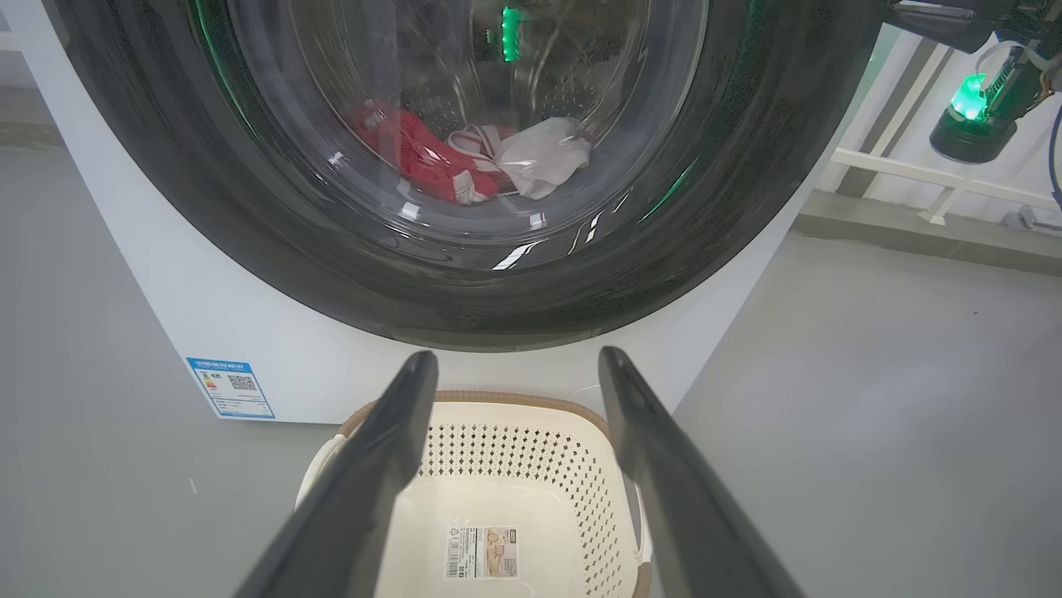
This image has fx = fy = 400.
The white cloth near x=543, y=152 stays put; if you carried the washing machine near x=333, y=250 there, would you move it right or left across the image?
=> right
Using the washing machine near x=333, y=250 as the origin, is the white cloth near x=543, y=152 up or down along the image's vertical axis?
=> up
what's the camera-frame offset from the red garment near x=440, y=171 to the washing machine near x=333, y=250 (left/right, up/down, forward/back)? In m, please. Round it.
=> left: 0.07 m, down: 0.09 m, back: 0.07 m
